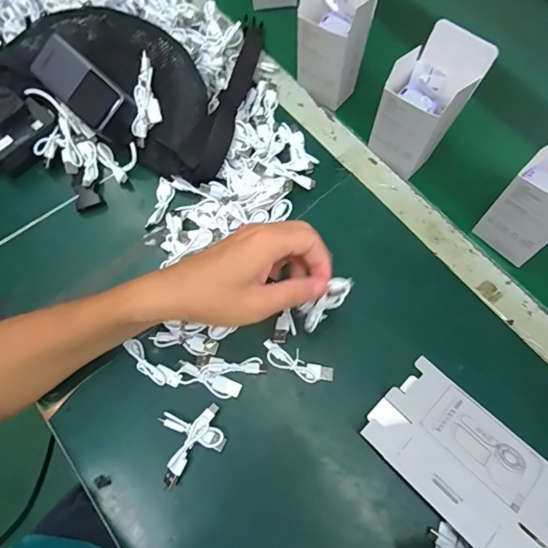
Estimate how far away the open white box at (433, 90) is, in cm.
42.2
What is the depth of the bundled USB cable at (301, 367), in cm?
39.8
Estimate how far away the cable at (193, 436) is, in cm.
35.9
